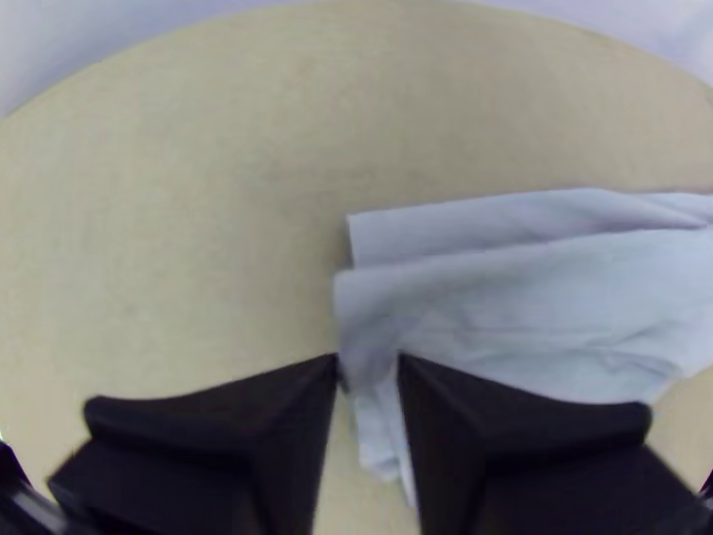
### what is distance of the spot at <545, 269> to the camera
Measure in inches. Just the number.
6.6

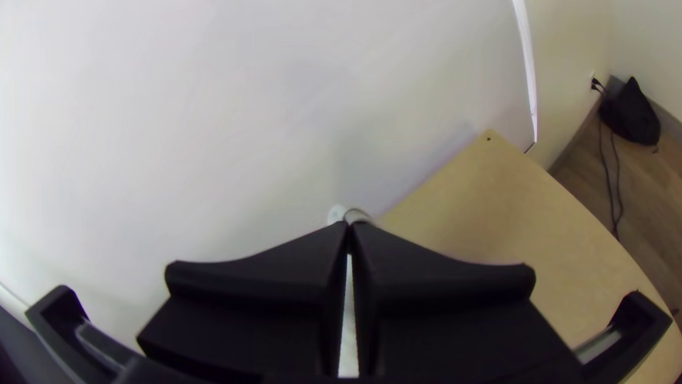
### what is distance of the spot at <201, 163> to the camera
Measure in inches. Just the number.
15.3

